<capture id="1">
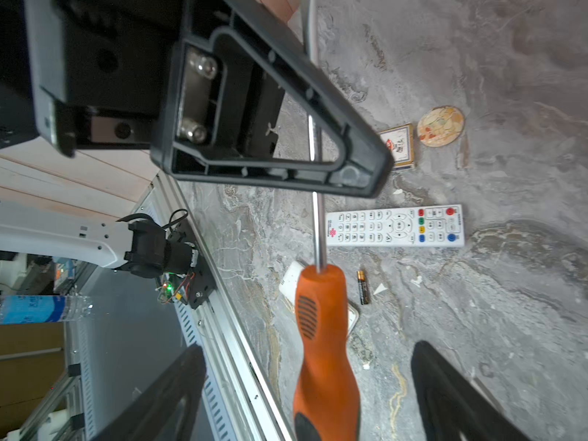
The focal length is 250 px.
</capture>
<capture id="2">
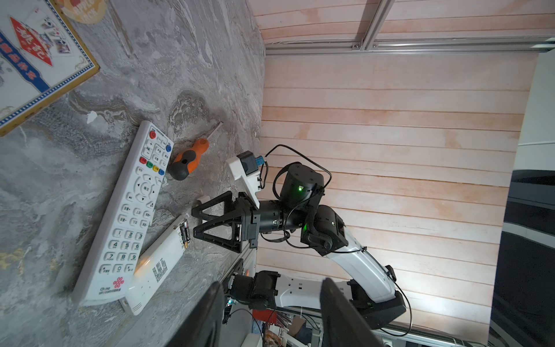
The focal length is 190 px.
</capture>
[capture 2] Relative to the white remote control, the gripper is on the right.
